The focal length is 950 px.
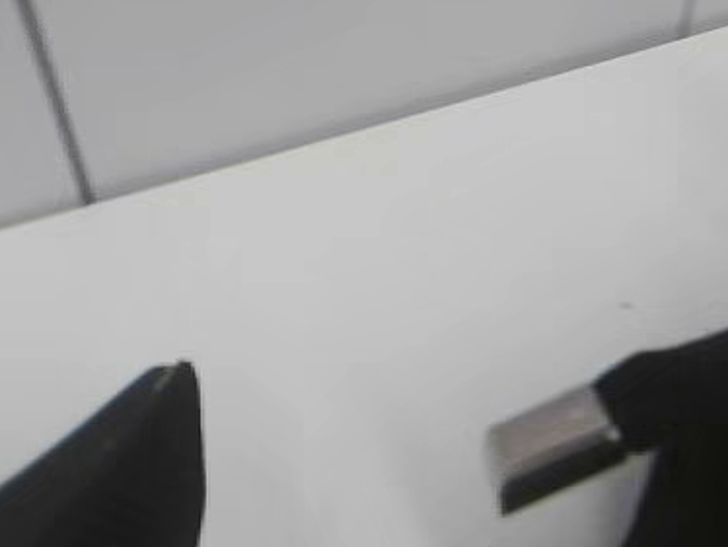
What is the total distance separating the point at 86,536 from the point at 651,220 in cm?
44.2

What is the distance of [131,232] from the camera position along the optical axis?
1.658 ft

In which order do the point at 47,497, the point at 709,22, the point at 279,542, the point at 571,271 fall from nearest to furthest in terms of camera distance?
1. the point at 47,497
2. the point at 279,542
3. the point at 571,271
4. the point at 709,22

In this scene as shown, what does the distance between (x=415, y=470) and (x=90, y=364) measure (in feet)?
0.506

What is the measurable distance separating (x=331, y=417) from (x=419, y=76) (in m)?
0.238

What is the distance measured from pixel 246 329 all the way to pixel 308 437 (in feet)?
0.226

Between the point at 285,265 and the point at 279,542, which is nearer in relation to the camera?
the point at 279,542

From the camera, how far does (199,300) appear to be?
1.537 ft

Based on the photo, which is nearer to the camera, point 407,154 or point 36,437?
point 36,437

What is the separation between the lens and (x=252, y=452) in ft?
1.333

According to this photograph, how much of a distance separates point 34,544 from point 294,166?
1.522 ft

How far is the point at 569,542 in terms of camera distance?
37.0cm

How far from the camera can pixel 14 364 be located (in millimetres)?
445

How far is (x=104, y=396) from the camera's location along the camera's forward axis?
0.430 metres

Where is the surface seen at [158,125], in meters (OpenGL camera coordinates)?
(-0.107, 0.078, -0.505)

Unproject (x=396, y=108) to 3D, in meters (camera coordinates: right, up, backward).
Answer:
(0.019, 0.101, -0.576)

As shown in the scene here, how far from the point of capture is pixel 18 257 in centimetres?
49.5

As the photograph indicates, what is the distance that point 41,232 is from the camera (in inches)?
19.96

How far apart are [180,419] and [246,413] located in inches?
12.27

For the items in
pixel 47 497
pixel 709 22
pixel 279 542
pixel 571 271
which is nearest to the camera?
pixel 47 497

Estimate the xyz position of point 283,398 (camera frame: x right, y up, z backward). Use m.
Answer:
(-0.034, -0.053, -0.425)

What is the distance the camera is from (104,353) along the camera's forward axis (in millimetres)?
448

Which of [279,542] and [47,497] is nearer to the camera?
[47,497]
